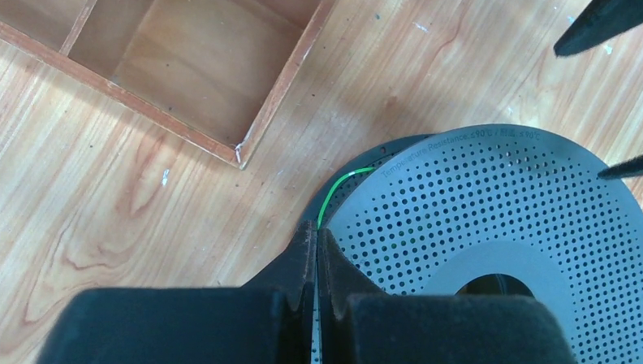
the spot at pixel column 394, row 184 camera range ... 15.5cm
the spot at pixel column 591, row 248 z distance from camera ... 17.4cm
nearer to lens (the spot at pixel column 288, row 275 / the spot at pixel column 55, row 49) ... The spot at pixel column 288, row 275
sensor-to-spot at pixel column 86, row 87 distance ... 19.1cm
